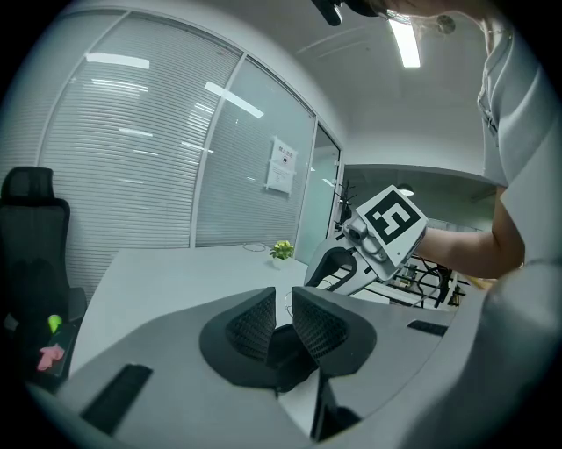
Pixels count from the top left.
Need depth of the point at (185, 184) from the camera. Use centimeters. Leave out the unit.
66
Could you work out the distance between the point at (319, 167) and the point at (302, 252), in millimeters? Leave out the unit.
1160
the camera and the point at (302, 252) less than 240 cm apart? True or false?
true
